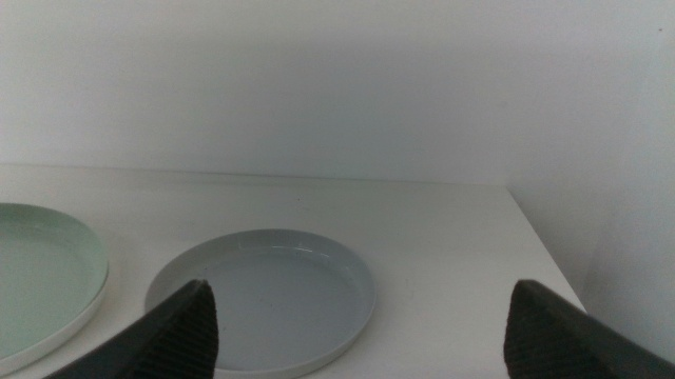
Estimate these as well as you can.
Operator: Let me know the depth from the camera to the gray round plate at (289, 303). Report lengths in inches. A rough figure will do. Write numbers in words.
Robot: sixteen inches
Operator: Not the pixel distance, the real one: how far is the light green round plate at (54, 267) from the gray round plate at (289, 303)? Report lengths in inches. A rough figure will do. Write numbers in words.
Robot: nine inches
